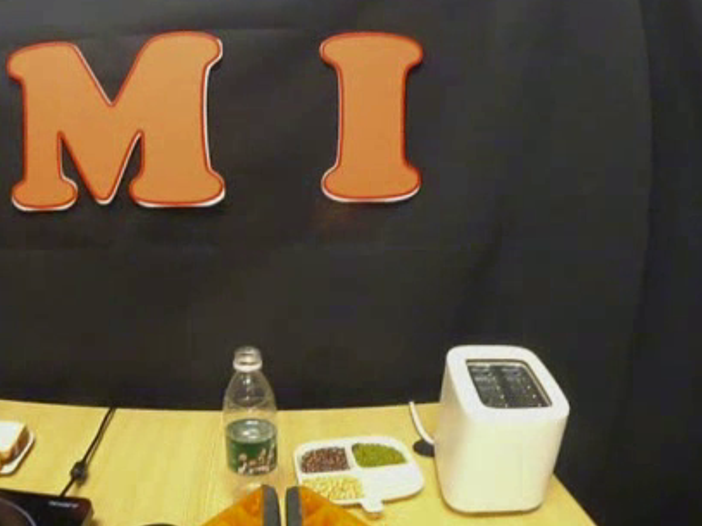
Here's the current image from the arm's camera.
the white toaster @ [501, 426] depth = 22.2 inches
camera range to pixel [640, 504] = 36.4 inches
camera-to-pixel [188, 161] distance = 32.6 inches
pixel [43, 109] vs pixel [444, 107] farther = pixel [444, 107]
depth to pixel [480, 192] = 36.6 inches
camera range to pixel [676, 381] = 35.3 inches
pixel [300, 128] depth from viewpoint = 33.9 inches
